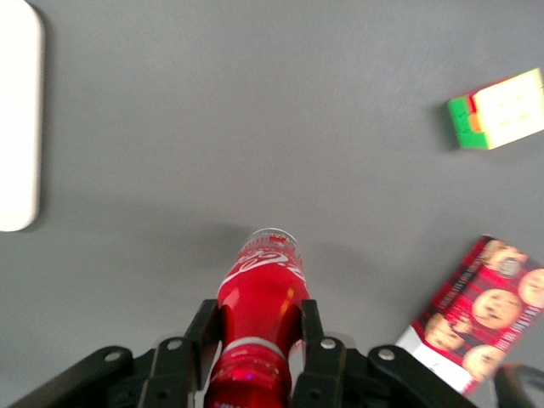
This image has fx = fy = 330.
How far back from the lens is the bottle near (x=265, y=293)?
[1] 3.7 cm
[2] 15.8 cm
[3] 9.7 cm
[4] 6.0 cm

2

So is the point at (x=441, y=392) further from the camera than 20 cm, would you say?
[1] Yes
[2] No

2

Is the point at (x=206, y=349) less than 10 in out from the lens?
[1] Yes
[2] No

1

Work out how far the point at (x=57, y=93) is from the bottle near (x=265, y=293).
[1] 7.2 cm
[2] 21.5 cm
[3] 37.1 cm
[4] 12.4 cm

3

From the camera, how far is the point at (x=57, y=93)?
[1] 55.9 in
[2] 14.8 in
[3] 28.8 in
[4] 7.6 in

2

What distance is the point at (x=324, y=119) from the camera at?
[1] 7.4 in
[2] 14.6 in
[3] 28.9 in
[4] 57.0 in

2

